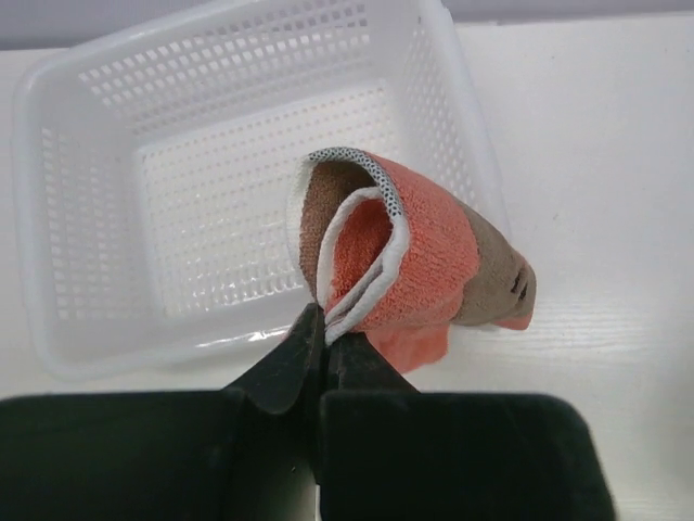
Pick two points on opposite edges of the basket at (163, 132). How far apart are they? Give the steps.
Physical size ≈ 35.3 cm
Opposite edges: (17, 213), (485, 132)
Size in the image = √((485 - 17)² + (213 - 132)²) = 475 px
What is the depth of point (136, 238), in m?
0.405
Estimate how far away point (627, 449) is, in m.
0.333
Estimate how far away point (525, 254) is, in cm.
36.7
